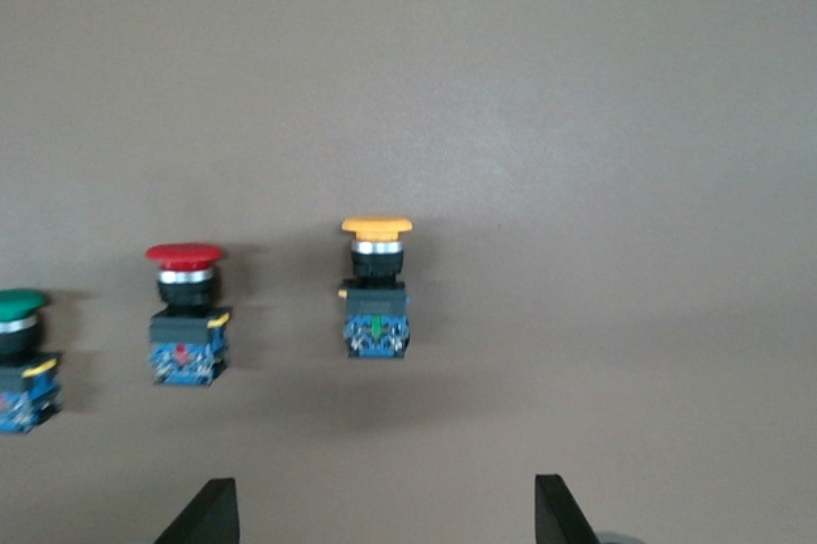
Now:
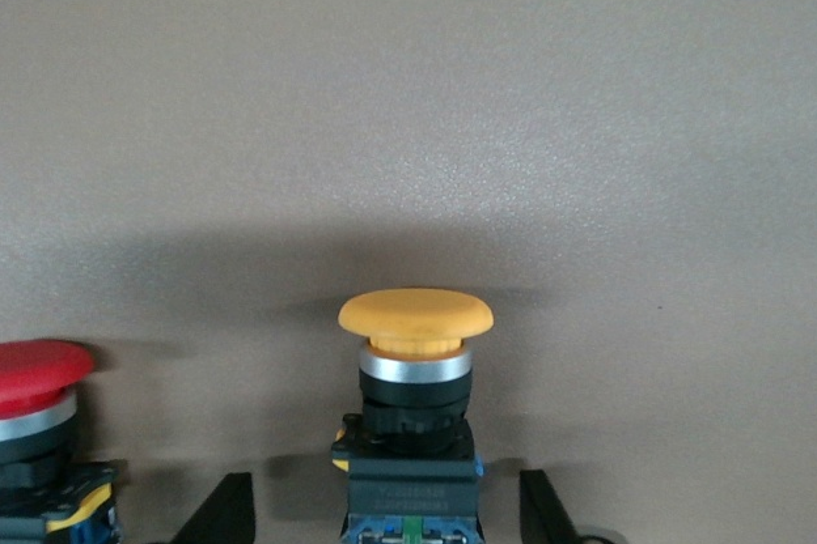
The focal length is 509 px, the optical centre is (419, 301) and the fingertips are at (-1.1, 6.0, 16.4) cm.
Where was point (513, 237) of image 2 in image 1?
[423, 192]
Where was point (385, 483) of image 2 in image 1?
[363, 300]
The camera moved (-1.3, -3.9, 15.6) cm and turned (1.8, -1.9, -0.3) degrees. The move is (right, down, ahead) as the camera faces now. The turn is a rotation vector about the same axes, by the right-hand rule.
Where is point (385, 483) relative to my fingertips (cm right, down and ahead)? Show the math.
Same point in image 1: (363, 300)
Lens distortion: small
Corrected for the turn = (363, 300) rotated by (-1.8, 1.9, 0.3) degrees = (380, 316)
Parallax in y = 316 − 483 = -167 px
Pixels from centre = 316 − 301 = 15 px
Depth = (focal length × move down − pixels from centre × move ahead) ÷ parallax = (509 × (-3.9) − 15 × 15.6) ÷ (-167) = (-1985.1 − 234) ÷ (-167) = -2219.1 ÷ (-167) = 13.3 cm
Right of the camera = (x − centre x) × depth ÷ focal length = (385 − 419) × 13.3 ÷ 509 = -0.9 cm
Down from the camera = (y − centre y) × depth ÷ focal length = (483 − 301) × 13.3 ÷ 509 = 4.8 cm
From the fingertips = (right, down, depth) − fingertips = (-0.9, 4.8, 13.3) − (-1.1, 6.0, 16.4) = (0.2, -1.2, -3.1) cm
Would closing now pinch that exact spot? maybe
